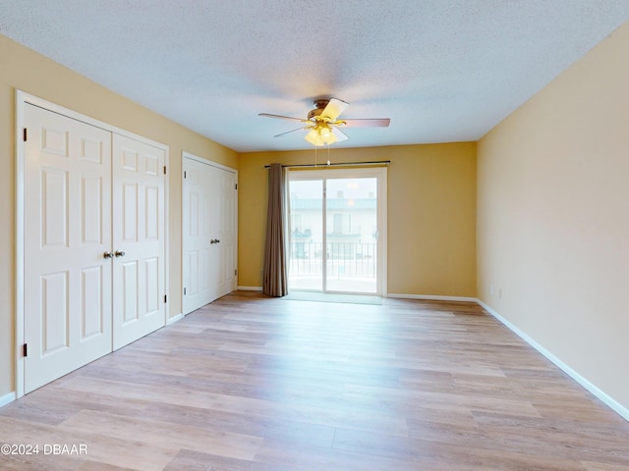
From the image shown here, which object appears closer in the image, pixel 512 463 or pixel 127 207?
pixel 512 463

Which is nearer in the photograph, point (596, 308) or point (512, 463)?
point (512, 463)

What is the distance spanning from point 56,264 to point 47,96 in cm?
127

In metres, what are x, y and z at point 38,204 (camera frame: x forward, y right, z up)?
(2.16, -2.01, 0.23)

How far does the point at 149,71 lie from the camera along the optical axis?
7.91ft

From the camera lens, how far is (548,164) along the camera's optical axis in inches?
104

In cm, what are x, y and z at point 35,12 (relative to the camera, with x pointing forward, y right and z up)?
(174, -164, 131)

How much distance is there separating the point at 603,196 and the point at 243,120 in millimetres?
3382

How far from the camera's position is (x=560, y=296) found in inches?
98.2

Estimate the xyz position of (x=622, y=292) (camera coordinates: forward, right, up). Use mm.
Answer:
(1874, 1949, -364)

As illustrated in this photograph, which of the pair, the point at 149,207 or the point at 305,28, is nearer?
the point at 305,28

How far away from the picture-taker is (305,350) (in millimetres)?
2826

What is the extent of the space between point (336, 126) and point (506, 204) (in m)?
2.22

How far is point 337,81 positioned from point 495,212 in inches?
105

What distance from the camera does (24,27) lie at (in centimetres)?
188

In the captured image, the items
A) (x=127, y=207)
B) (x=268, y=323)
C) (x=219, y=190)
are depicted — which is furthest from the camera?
(x=219, y=190)

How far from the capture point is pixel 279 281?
4871 millimetres

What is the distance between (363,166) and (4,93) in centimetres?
404

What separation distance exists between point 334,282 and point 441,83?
3.37 m

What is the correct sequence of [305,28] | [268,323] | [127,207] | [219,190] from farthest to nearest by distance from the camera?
[219,190] → [268,323] → [127,207] → [305,28]

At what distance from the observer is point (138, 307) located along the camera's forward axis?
3.12 m

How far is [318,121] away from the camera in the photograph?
2902mm

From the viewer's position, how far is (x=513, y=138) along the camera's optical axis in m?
3.30
